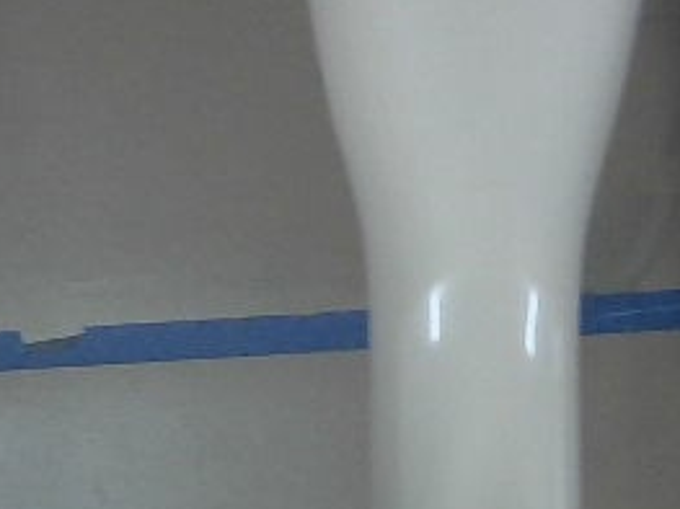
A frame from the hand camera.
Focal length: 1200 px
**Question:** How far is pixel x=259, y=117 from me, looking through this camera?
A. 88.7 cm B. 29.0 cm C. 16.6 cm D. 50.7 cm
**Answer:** B.

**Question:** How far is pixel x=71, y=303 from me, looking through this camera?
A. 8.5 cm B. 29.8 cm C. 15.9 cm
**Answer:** B.

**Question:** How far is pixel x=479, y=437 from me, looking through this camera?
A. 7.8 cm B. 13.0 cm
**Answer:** B.

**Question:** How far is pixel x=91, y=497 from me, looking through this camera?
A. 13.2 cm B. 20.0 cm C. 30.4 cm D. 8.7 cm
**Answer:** C.

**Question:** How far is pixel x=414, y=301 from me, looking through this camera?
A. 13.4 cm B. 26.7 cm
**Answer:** A.

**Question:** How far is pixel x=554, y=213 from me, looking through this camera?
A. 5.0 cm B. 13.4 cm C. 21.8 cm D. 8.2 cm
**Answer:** B.

